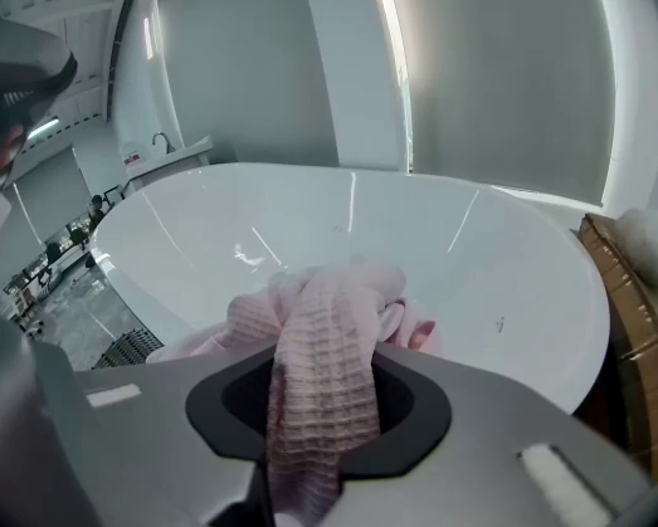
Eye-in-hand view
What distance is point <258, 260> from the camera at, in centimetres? 84.0 centimetres
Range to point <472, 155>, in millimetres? 500 millimetres
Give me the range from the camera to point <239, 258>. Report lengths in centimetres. 83.9 centimetres
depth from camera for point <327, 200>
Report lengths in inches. 25.5 inches
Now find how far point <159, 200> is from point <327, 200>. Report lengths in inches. 28.2 inches
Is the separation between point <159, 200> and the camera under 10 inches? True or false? False
